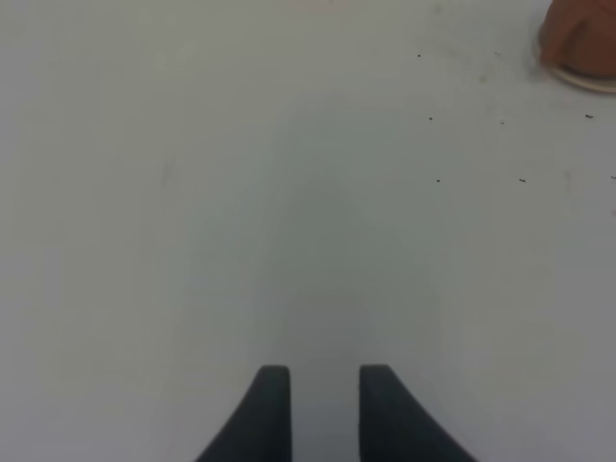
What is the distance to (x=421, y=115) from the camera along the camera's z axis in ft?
1.502

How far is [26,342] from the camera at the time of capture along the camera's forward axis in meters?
0.366

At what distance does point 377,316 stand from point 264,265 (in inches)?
3.24

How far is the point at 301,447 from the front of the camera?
1.078ft

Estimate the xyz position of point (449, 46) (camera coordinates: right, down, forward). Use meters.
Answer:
(0.121, -0.153, 0.496)

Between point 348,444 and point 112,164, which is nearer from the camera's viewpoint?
point 348,444

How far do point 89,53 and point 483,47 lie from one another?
0.336 metres

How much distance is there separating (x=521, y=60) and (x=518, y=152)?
0.098 meters

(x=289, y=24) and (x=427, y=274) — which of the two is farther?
(x=289, y=24)

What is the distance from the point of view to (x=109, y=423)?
0.338 metres

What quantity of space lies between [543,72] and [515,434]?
11.54 inches

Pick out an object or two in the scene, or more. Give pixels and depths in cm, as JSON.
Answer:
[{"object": "brown teapot", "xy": [579, 37], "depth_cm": 47.9}]

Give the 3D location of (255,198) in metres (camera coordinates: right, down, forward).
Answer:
(-0.037, -0.022, 0.421)

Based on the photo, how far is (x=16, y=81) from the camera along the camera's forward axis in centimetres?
49.1

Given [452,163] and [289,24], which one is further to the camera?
[289,24]

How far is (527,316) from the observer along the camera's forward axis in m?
0.368

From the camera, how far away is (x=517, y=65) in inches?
18.98

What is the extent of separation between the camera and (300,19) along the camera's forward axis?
52.6 cm
